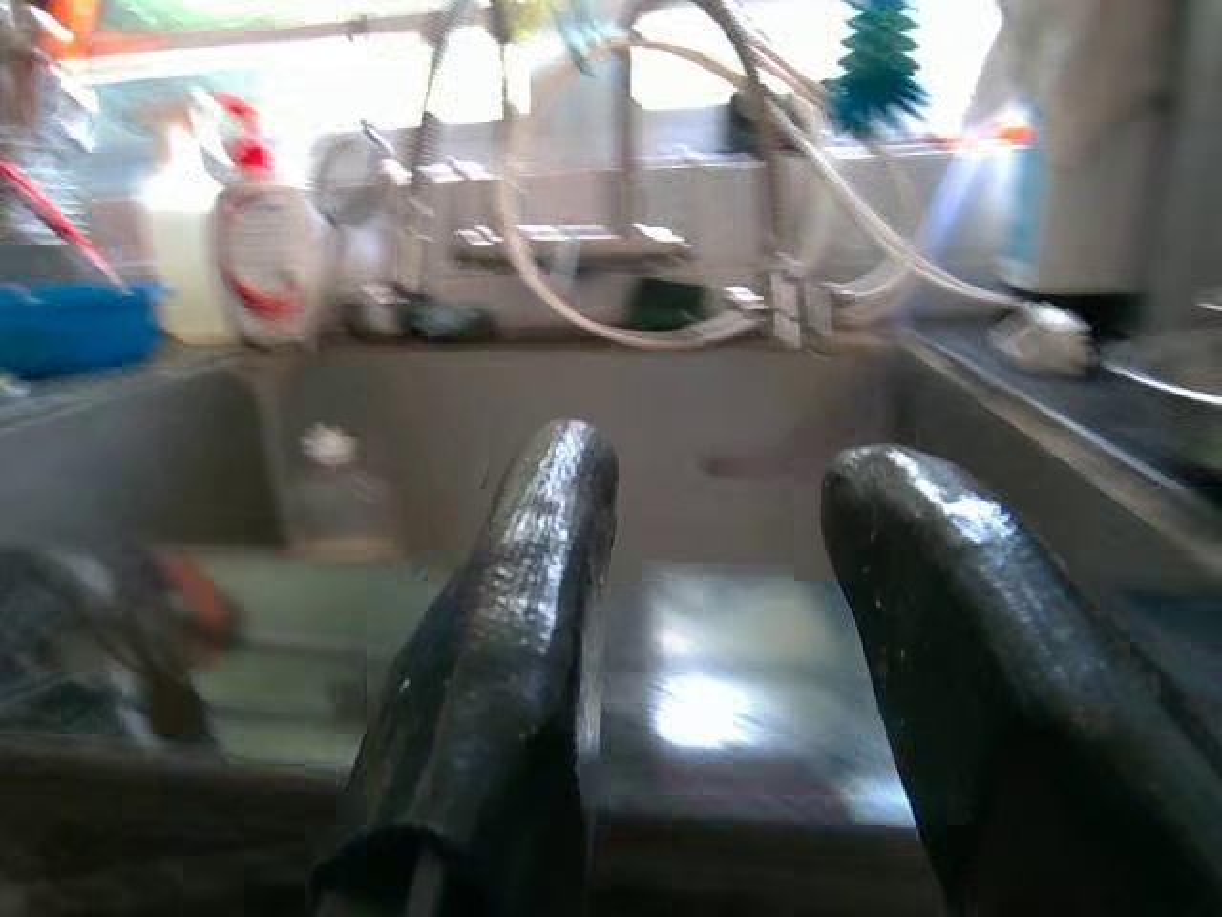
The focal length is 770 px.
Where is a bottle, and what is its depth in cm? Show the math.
Location: (346, 505)
Endpoints: (296, 491), (392, 491)
Size in pixels = 392 - 296 = 96 px
Actual size ~ 7.0 cm
Distance from the camera = focal length * actual size / size in pixels = 770 * 7.0 / 96 = 56.1 cm
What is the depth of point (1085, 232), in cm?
45.0
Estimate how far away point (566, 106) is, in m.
0.588
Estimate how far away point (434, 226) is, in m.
0.639
